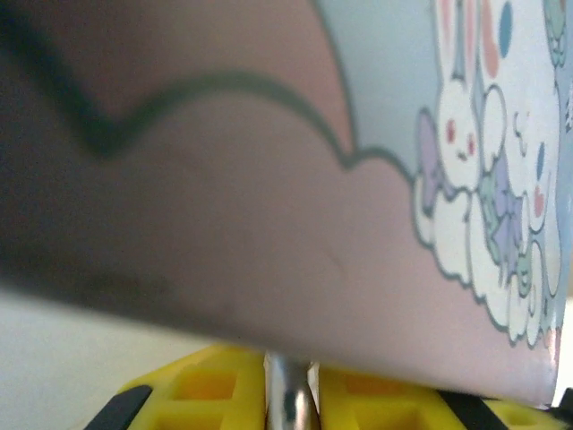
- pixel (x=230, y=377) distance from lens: 6.8 cm
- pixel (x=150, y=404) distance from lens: 5.8 cm
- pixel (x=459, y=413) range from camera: 5.5 cm
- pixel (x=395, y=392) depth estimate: 6.2 cm
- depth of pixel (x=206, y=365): 7.1 cm
